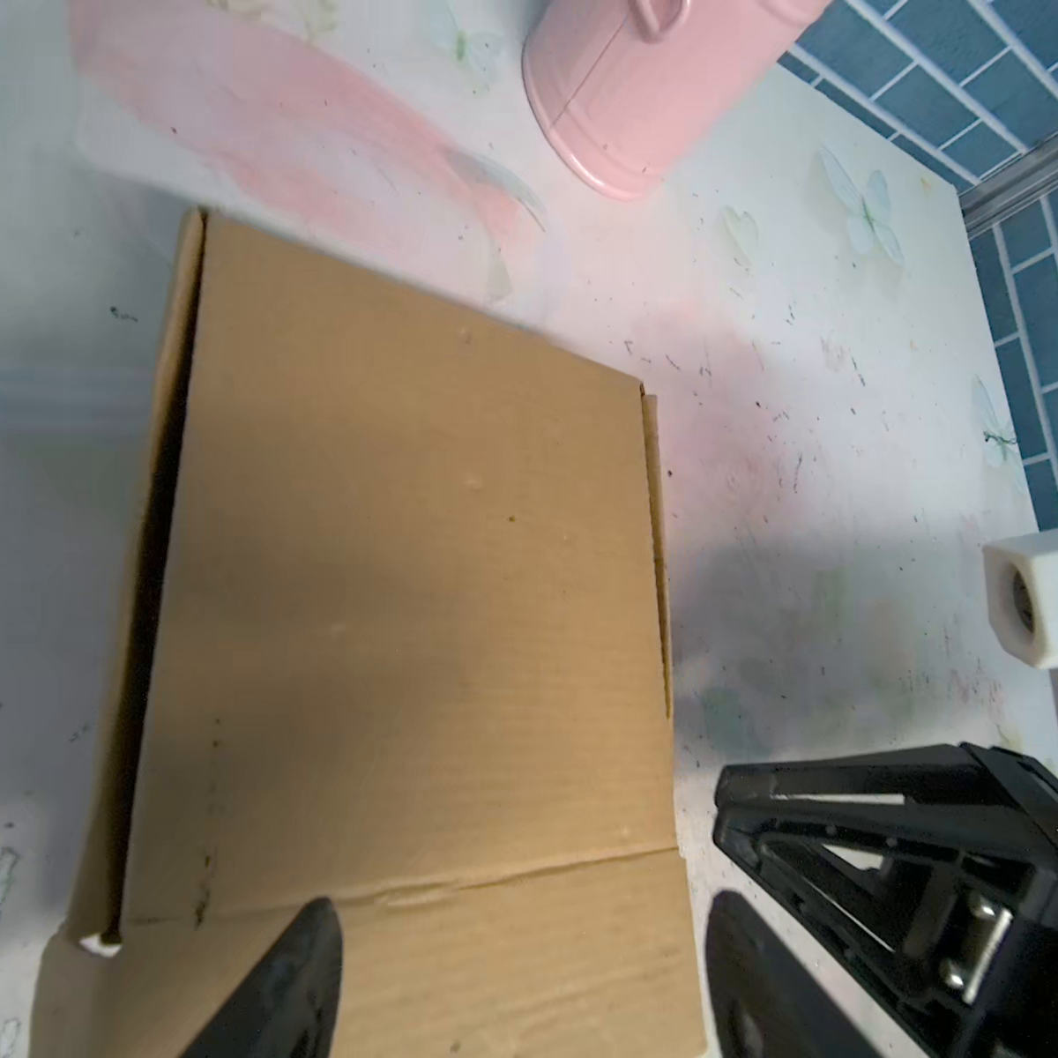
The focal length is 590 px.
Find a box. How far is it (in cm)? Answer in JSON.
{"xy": [387, 721], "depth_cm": 14.2}
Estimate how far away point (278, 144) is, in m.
0.219
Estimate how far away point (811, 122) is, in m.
0.460
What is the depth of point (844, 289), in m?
0.441
